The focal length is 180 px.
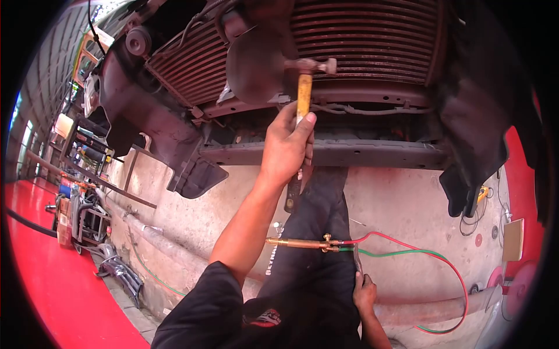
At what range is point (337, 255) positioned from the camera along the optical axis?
54.3 centimetres

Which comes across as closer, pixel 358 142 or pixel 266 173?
pixel 266 173

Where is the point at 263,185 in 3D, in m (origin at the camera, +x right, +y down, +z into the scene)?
(-0.022, 0.005, 0.272)

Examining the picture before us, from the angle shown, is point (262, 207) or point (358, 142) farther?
point (358, 142)

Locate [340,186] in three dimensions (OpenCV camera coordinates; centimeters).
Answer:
(27.6, 2.1, 75.0)

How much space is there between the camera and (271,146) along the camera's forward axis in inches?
10.16

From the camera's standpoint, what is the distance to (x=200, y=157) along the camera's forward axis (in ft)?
1.825

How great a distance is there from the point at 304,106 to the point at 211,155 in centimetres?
39.6

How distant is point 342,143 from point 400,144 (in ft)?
0.483

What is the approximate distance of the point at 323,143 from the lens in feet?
1.341

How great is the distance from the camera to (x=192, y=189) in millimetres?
558

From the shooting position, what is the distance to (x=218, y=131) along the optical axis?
0.672 m

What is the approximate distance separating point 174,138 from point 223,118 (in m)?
0.220

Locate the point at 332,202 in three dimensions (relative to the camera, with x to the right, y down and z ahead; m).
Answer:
(0.221, 0.082, 0.689)

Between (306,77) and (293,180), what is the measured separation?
18.0 centimetres

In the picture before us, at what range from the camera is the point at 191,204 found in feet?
4.263

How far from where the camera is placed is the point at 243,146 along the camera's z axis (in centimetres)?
49.3

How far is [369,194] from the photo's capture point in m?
0.859

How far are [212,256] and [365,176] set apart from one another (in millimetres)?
873

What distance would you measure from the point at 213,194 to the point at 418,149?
1.235m
